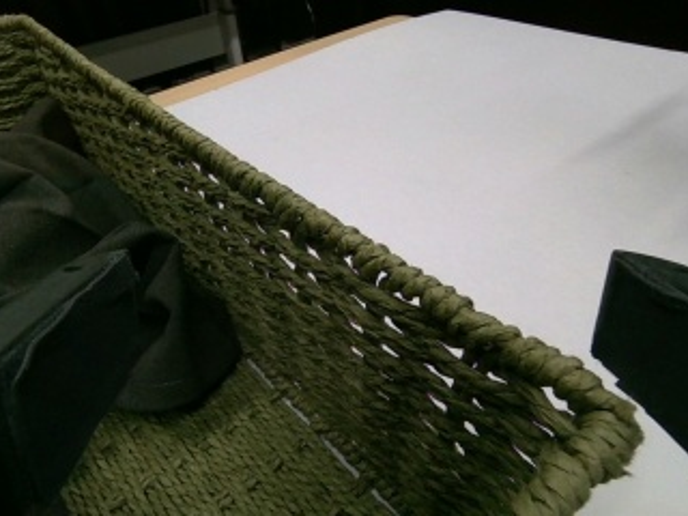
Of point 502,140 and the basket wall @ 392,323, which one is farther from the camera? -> point 502,140
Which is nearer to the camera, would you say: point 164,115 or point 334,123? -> point 164,115
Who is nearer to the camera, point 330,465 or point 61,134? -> point 330,465
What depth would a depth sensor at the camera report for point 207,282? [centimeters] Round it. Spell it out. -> twenty-two centimetres
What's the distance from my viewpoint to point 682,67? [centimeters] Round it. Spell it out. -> forty-nine centimetres
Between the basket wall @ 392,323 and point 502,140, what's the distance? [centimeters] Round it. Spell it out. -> thirty-two centimetres
